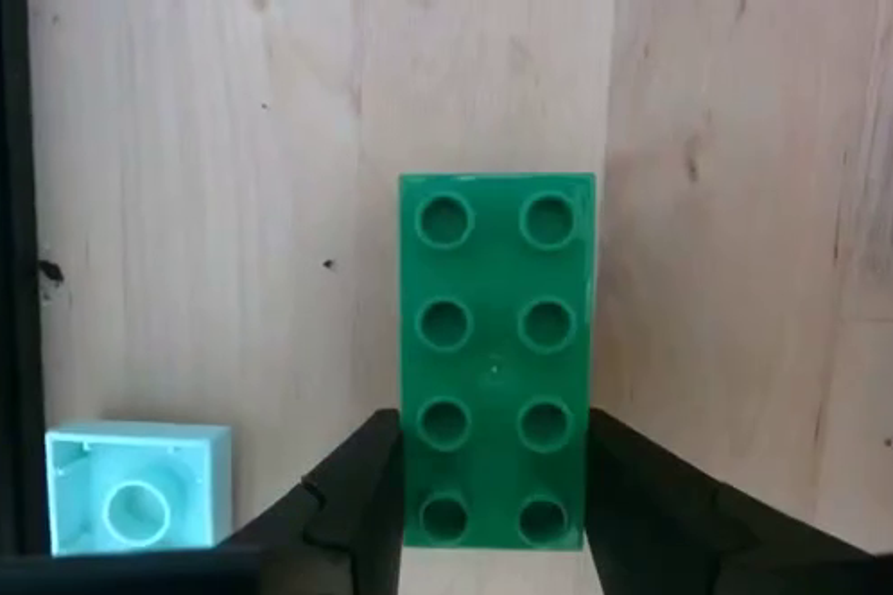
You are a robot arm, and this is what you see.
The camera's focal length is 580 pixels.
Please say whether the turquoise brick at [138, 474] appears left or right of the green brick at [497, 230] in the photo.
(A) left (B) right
A
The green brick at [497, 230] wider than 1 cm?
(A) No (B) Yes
B
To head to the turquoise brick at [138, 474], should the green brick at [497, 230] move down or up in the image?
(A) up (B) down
B
